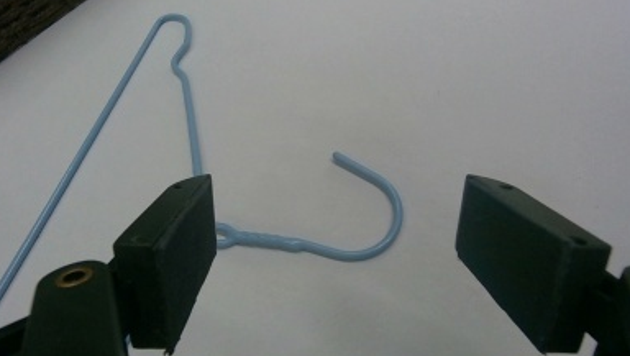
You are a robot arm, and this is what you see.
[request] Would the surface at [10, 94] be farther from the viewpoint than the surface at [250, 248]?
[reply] Yes.
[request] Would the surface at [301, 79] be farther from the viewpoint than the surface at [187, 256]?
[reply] Yes.
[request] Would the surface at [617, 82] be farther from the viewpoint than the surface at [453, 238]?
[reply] Yes.
